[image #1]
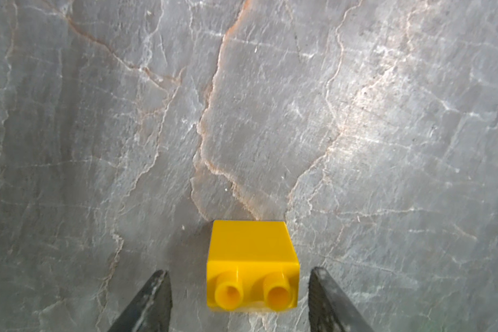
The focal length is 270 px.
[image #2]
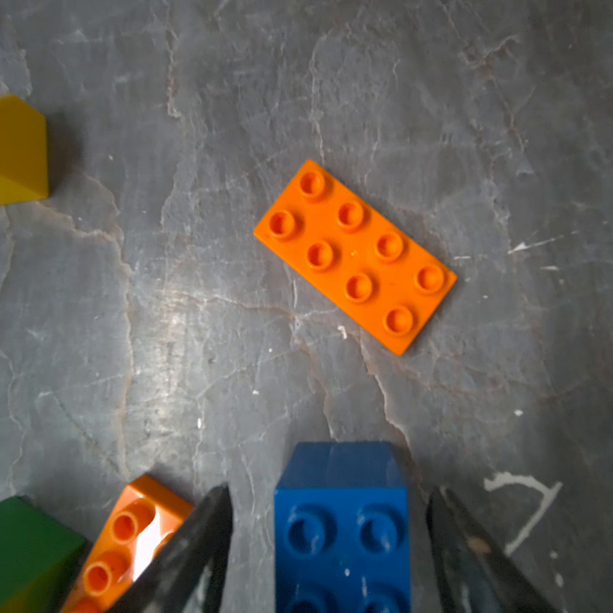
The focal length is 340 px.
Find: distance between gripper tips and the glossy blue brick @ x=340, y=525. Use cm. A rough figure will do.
2 centimetres
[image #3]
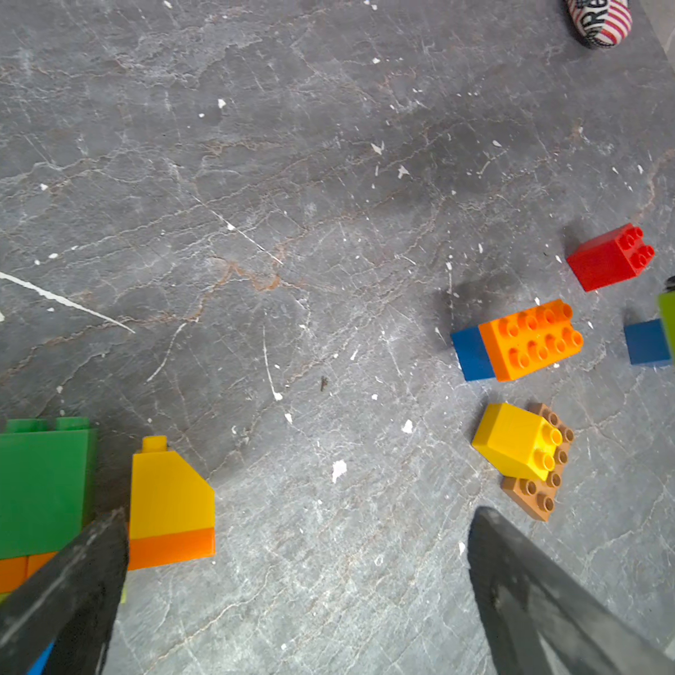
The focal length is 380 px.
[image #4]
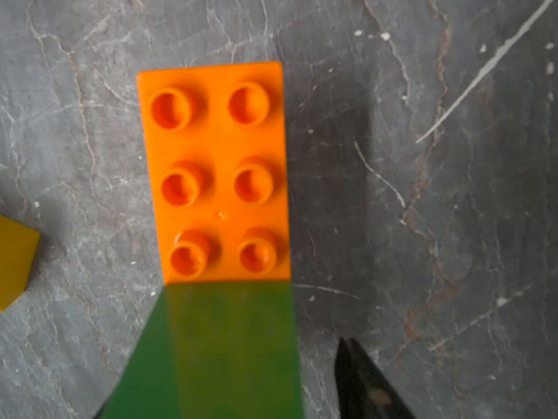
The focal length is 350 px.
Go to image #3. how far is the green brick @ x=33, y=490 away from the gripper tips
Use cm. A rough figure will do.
10 centimetres
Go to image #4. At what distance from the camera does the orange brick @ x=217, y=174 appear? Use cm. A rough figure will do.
8 centimetres
